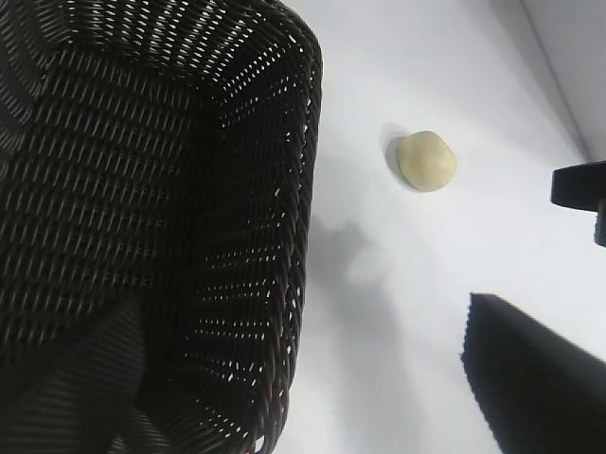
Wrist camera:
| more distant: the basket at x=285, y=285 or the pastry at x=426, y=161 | pastry |
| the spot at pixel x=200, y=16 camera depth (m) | 0.40 |
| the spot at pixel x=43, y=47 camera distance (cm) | 38 |
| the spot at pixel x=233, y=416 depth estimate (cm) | 28 |
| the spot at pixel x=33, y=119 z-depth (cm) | 36 |
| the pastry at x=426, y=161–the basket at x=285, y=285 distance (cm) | 37 |
